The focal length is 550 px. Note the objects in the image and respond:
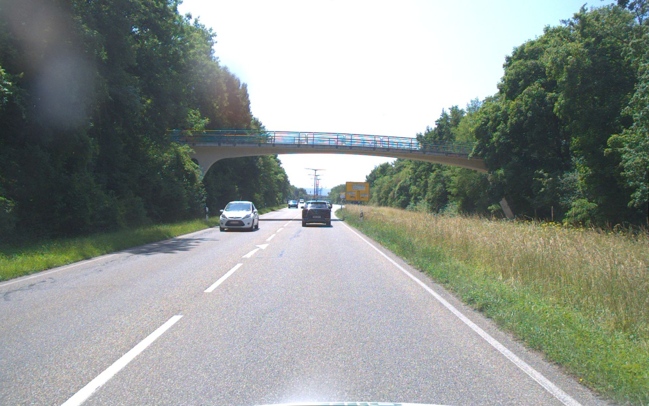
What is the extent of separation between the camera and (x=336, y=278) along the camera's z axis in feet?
36.2

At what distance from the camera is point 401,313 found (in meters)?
7.69

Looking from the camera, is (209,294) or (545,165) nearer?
(209,294)

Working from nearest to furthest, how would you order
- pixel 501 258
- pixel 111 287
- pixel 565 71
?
pixel 111 287, pixel 501 258, pixel 565 71

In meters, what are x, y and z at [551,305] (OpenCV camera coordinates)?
(3.33, 1.51, 8.19)

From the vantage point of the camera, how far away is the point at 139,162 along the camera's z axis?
3391 centimetres

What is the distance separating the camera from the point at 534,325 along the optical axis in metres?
6.56

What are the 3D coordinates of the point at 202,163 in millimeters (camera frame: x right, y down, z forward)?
(-10664, -2912, 45848)

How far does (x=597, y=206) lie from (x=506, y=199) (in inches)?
666

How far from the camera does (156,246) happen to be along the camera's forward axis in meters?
18.3

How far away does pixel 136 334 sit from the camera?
633 cm

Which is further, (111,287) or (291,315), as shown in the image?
(111,287)

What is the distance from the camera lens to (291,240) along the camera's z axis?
20929 mm

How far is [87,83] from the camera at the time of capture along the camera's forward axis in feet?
68.7

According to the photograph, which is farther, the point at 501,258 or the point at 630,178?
the point at 630,178

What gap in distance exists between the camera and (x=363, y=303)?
838 cm

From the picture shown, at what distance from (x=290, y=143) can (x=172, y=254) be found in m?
30.6

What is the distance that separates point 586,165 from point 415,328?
2820 centimetres

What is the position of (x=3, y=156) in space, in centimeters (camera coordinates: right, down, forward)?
(-1174, -150, 1963)

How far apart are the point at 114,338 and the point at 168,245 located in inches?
503

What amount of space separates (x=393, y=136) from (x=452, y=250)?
32271mm

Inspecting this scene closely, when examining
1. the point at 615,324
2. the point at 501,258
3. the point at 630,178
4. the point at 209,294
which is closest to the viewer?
the point at 615,324

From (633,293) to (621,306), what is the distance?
0.92ft
